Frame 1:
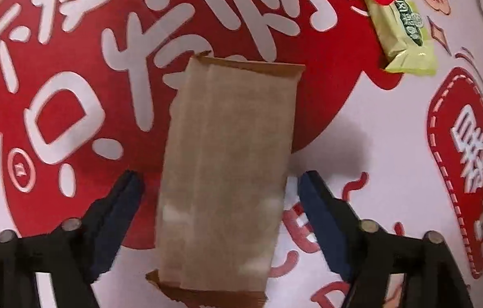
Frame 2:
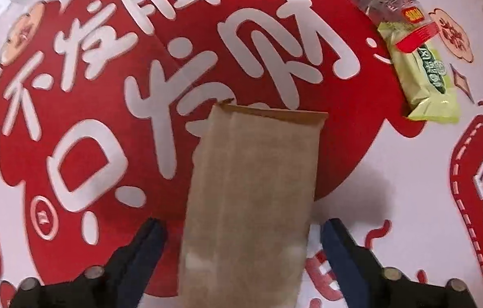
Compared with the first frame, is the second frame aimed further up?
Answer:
yes
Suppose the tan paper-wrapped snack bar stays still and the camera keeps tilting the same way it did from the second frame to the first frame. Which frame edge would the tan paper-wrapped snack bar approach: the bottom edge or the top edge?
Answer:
the top edge
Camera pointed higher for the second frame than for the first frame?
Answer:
yes
